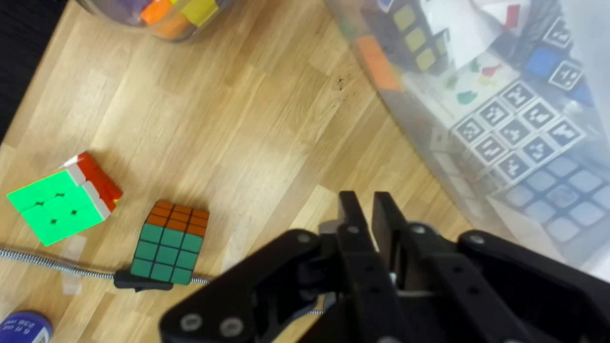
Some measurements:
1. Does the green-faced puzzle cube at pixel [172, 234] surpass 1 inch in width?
Yes
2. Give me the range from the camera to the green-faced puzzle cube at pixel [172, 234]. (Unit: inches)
12.6 inches
